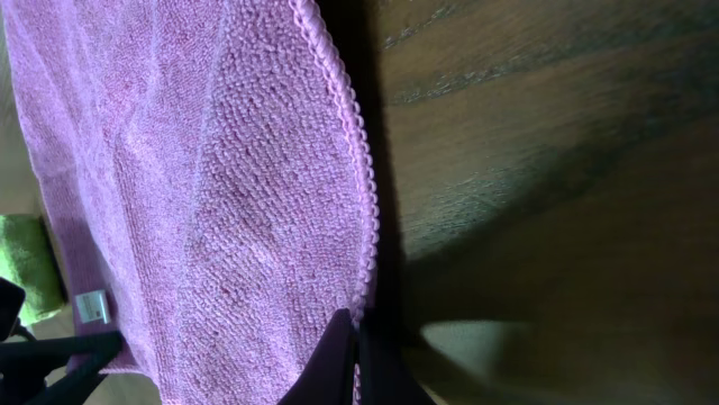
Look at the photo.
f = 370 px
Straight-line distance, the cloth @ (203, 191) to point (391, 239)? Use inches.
2.9 inches
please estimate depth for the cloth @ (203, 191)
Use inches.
4.9 inches
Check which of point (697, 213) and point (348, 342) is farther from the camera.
Point (348, 342)
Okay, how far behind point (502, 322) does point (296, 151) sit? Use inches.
1.0 inches
